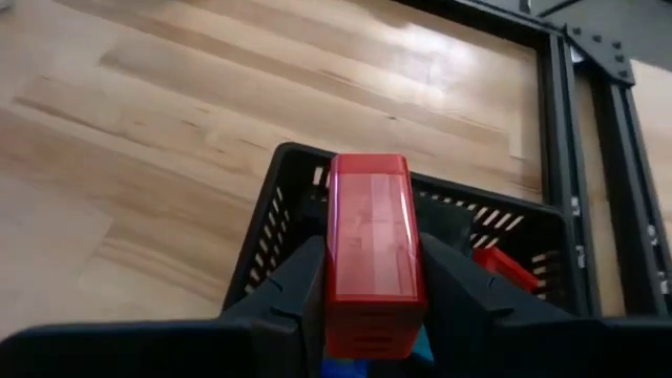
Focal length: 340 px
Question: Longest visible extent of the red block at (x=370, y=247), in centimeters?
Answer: About 6.5 cm

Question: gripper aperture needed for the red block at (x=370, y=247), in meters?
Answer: About 0.026 m

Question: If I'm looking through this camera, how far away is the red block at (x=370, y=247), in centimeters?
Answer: About 9.3 cm

